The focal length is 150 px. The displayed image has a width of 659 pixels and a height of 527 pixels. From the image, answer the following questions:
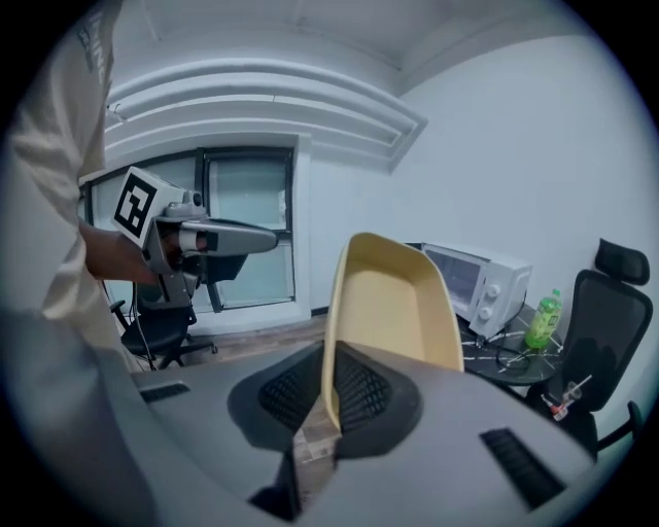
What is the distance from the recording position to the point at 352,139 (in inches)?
51.15

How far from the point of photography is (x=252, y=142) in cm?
114.3

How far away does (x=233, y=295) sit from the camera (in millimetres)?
1582

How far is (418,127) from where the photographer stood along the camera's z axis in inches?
42.56

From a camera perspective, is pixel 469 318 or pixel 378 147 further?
pixel 378 147

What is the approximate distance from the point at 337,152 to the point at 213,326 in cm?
205.5

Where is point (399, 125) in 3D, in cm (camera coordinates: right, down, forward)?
(64.7, -130.8, 112.4)

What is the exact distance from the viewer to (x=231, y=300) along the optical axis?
1.588 meters

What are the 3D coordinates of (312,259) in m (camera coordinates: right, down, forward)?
(-0.177, -0.023, 1.481)

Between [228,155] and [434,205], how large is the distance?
6.312 feet

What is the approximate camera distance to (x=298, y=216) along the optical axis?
1300 mm

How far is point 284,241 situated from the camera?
5.352 ft

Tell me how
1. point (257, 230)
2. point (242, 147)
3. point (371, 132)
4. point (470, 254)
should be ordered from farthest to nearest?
point (371, 132) → point (242, 147) → point (470, 254) → point (257, 230)

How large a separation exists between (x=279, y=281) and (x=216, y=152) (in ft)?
4.918

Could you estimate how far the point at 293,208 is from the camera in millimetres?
1385

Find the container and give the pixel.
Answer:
[397,297]

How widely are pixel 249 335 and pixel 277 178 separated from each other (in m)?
1.583

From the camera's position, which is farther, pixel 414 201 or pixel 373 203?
pixel 373 203
